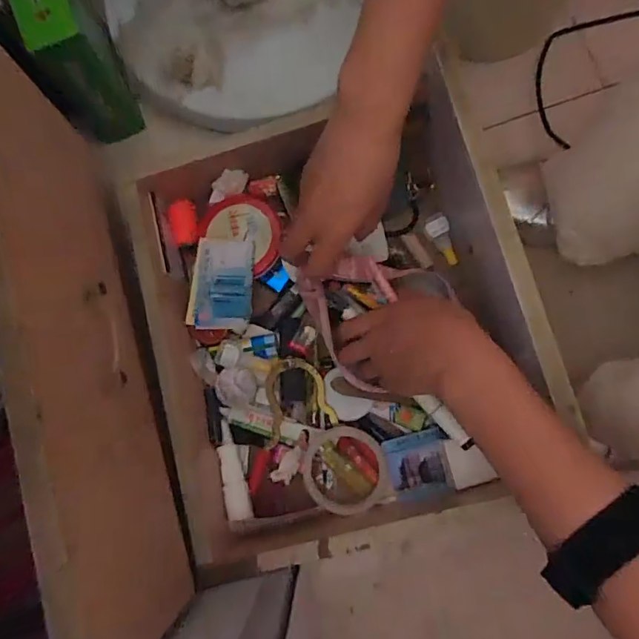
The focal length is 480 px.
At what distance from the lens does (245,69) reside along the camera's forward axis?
503 mm

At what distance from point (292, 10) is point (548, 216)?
33.6 centimetres

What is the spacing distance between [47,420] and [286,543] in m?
0.219

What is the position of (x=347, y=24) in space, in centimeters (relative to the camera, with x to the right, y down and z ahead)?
(3.0, -31.4, 50.7)

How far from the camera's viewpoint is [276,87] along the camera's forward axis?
0.509 meters

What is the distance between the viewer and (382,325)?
1.205 feet

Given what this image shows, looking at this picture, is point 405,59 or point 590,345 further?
point 590,345

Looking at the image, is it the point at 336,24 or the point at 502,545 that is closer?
the point at 502,545

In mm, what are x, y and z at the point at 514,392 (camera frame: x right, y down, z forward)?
(116, 44, 284)

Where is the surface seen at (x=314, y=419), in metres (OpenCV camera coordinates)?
(-0.005, 0.094, 0.449)

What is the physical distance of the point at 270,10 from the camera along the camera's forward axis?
0.490m

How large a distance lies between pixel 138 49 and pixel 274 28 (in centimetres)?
14.7

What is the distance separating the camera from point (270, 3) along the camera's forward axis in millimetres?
487

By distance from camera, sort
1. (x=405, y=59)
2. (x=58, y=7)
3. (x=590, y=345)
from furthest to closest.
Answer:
1. (x=590, y=345)
2. (x=58, y=7)
3. (x=405, y=59)

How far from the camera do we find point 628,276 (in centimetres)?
47.9

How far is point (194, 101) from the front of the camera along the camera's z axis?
50.8 centimetres

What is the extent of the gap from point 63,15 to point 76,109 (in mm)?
73

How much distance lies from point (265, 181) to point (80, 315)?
0.254 metres

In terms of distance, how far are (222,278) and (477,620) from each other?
394 millimetres

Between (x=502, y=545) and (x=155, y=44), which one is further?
(x=155, y=44)

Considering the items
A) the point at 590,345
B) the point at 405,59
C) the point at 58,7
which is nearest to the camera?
the point at 405,59

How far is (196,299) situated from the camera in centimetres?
46.0

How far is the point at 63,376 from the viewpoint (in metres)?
0.268
